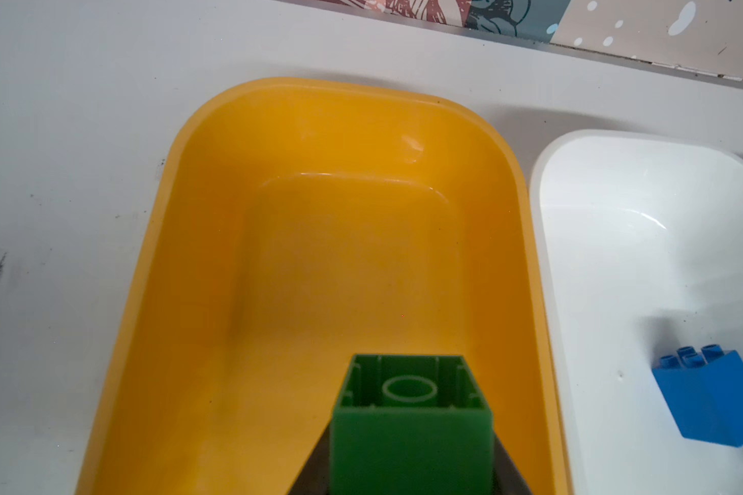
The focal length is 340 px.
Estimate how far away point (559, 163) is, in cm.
19.5
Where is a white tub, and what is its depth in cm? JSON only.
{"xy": [677, 262], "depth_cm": 24.4}
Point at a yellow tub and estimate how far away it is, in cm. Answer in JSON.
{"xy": [338, 237], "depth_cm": 20.9}
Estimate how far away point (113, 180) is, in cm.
20.2
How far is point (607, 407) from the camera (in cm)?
20.4
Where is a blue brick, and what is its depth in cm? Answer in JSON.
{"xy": [708, 387], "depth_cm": 18.7}
